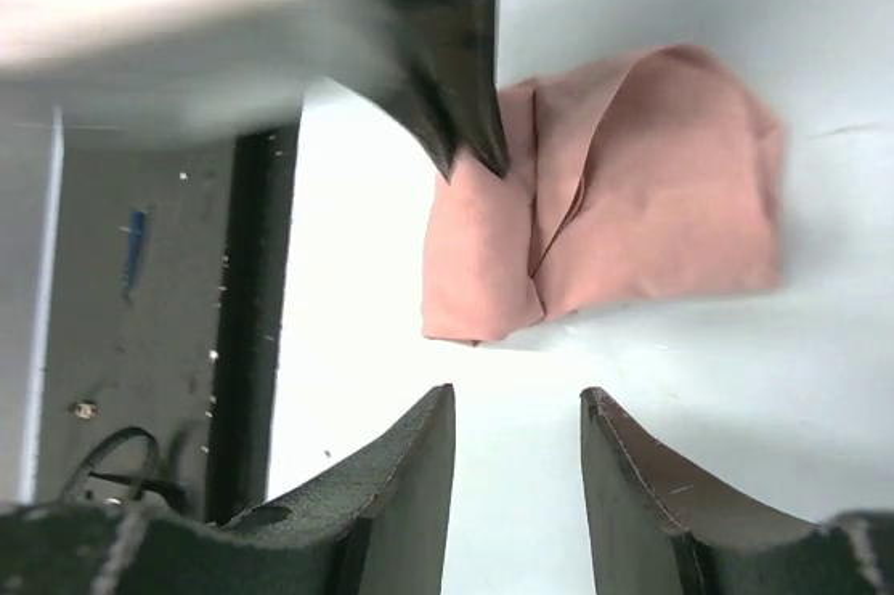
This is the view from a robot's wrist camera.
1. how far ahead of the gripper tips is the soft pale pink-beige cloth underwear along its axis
~8.8 cm
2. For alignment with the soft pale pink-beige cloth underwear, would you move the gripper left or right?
right
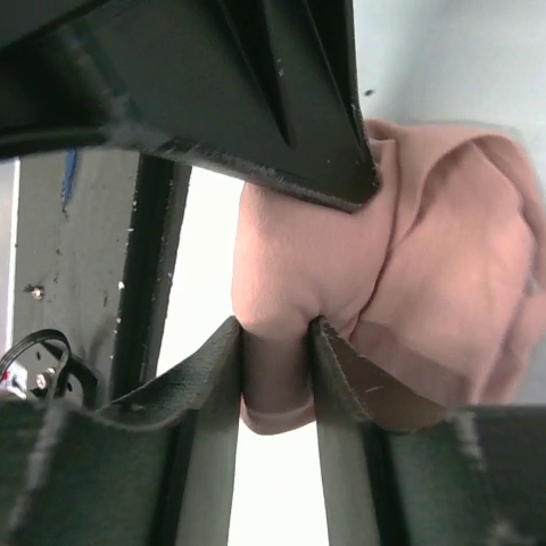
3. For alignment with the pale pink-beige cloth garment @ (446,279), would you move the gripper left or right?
right
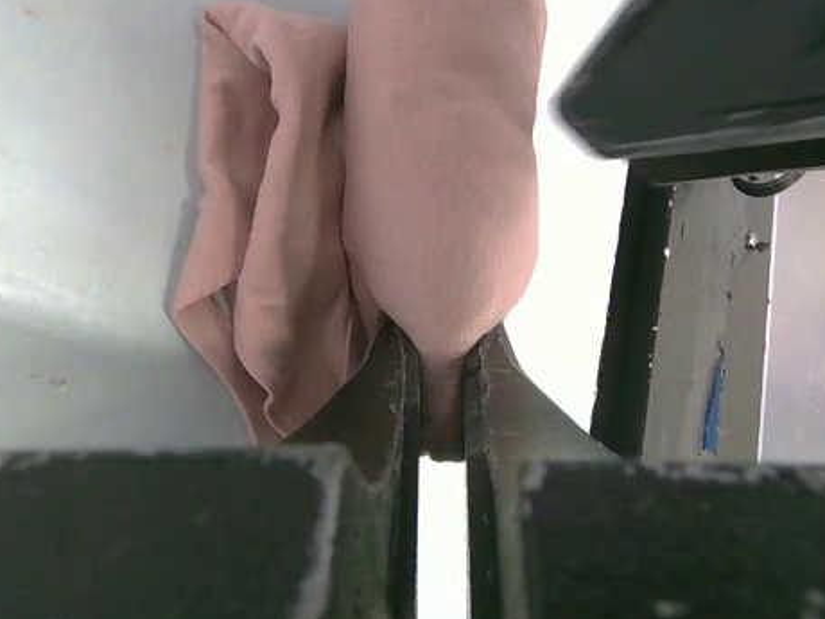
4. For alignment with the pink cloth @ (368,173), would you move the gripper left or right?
left
